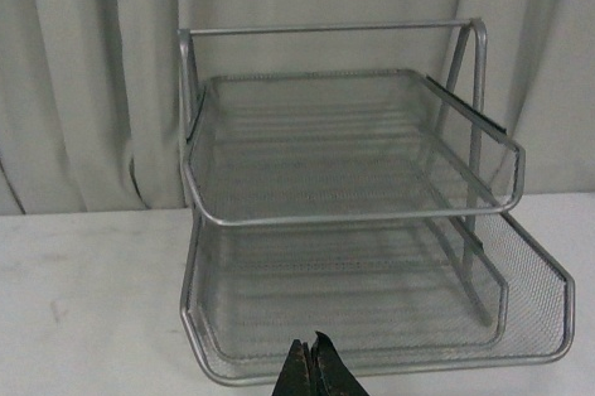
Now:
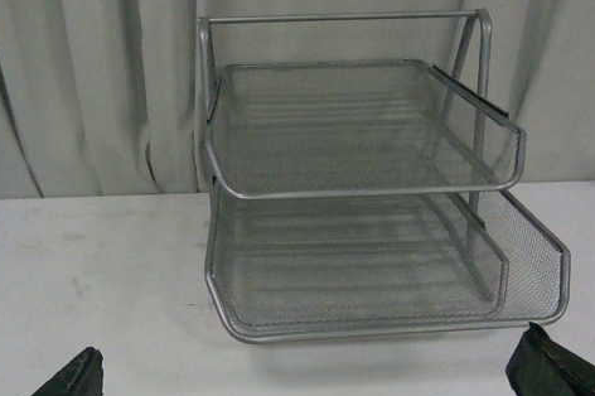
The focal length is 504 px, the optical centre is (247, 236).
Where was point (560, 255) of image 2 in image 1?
[564, 284]
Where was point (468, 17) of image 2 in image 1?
[462, 26]
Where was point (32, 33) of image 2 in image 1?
[7, 46]
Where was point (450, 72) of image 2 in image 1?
[444, 83]
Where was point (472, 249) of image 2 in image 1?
[471, 273]
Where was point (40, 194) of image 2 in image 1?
[22, 211]
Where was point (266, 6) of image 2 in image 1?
[252, 16]
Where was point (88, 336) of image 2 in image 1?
[64, 367]
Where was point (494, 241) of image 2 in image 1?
[494, 265]
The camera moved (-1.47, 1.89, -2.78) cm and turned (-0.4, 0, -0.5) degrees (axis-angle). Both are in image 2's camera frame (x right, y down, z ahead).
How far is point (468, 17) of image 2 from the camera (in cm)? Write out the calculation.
Match in image 1: (462, 26)
Lens distortion: small
With the camera's turn undone = (462, 26) rotated by (0.4, 0, 0.5) degrees = (464, 24)
Disparity in y = 24 - 17 = 7 px, too small to triangulate
Depth by eye ≈ 56.2 cm
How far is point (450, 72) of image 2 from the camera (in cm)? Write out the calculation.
Match in image 1: (444, 83)
Lens distortion: small
With the camera's turn undone = (444, 83) rotated by (0.4, 0, 0.5) degrees = (446, 81)
Disparity in y = 81 - 72 = 9 px, too small to triangulate
Depth by eye ≈ 64.5 cm
